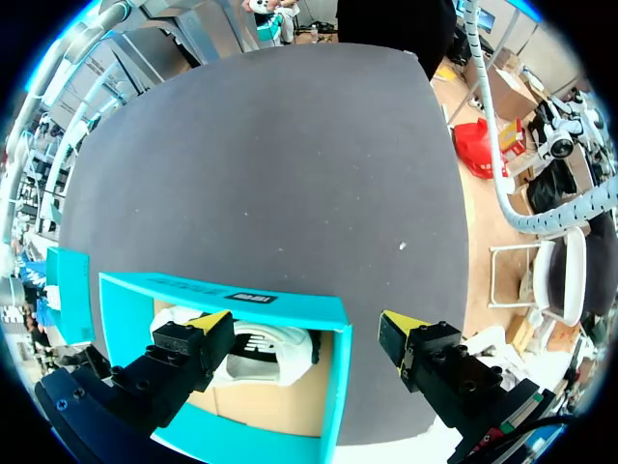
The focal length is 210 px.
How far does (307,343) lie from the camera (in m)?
0.212

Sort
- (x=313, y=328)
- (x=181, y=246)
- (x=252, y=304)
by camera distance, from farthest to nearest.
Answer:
(x=181, y=246), (x=252, y=304), (x=313, y=328)

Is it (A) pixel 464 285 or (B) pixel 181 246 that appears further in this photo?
(B) pixel 181 246

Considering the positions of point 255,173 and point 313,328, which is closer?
point 313,328

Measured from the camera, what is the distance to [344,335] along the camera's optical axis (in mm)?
152

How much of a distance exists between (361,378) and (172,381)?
32.3 cm

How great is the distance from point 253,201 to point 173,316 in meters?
0.229

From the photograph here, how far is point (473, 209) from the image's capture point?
101.2 cm

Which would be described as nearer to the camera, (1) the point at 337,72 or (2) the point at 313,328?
(2) the point at 313,328

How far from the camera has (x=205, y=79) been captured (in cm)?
40.3

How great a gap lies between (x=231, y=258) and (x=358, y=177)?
0.246 metres

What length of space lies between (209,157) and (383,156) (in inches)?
13.01

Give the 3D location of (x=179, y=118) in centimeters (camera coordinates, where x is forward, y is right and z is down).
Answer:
(38.7, -33.3, -30.6)

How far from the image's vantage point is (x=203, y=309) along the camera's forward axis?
16.9 cm

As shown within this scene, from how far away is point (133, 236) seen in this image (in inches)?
13.81

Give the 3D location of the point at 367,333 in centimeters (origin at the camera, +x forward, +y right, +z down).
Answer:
(28.0, 9.2, 14.8)

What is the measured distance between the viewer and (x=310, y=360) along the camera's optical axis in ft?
0.658

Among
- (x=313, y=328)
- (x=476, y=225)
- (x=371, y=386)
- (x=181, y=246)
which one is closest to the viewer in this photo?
(x=313, y=328)

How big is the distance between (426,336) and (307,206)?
272 millimetres

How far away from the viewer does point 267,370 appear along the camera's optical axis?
216mm

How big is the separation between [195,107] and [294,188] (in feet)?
1.204

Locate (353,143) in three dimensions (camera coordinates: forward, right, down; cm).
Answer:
(32.5, 8.1, -16.3)

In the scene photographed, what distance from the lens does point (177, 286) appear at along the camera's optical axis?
0.236m
